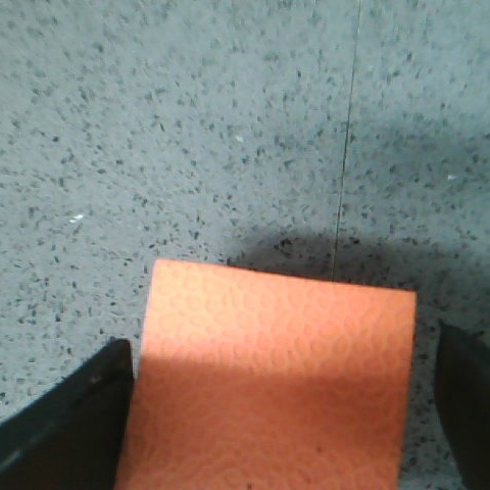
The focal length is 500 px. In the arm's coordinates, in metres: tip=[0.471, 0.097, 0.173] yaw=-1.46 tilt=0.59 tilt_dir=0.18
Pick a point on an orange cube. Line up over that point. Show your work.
Orange cube: at (272, 380)
Going straight down, the gripper lands at: (289, 371)
Gap right in the image ≈ -0.004 m
Gap up in the image ≈ -0.002 m
Image right, in the arm's axes = (cos(yaw), sin(yaw)) = (cos(-1.46), sin(-1.46)) = (0.111, -0.994)
Image up, in the arm's axes = (-sin(yaw), cos(yaw)) = (0.994, 0.111)
Move = gap right * image right + gap up * image up = -0.004 * (0.111, -0.994) + (-0.002) * (0.994, 0.111) = (-0.002, 0.004) m
Goal = tip + move = (0.471, 0.097) + (-0.002, 0.004) = (0.469, 0.101) m
Distance to move = sqrt((-0.002)^2 + 0.004^2) = 0.004 m
Lined up before the move (within 0.02 m)? 0.004 < 0.02, so yes
